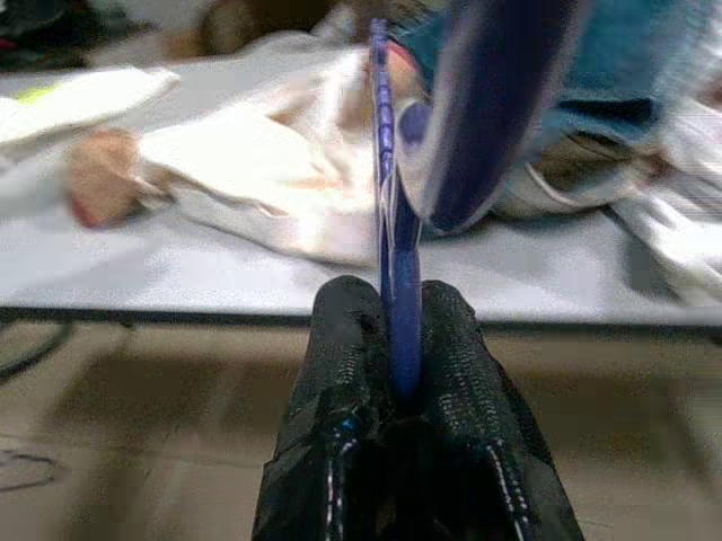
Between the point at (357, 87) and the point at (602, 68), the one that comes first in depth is the point at (602, 68).
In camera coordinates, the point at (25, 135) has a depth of 55.2 cm.
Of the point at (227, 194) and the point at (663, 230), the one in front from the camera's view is the point at (663, 230).
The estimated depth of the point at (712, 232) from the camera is 24.0 cm.
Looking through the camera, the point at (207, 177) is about 35.5 cm away.
